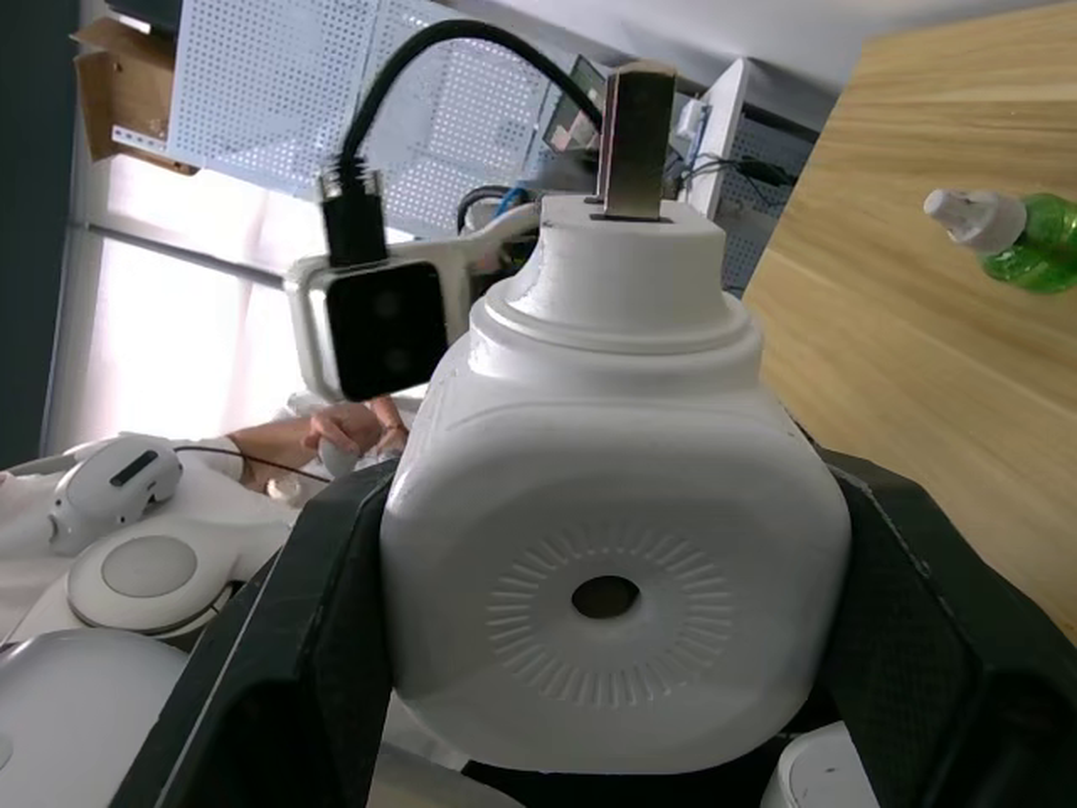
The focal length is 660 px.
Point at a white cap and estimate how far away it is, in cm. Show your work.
Pixel: (985, 219)
Endpoints: (971, 248), (977, 191)
Size in the image = sqrt((977 - 971)^2 + (248 - 191)^2) = 57 px
Physical size ≈ 2.8 cm
Depth = focal length * physical size / size in the image = 660 * 2.8 / 57 = 32.4 cm
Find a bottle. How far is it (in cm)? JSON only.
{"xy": [1022, 239], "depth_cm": 32.4}
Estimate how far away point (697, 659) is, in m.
0.081
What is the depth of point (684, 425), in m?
0.071
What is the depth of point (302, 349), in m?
0.209
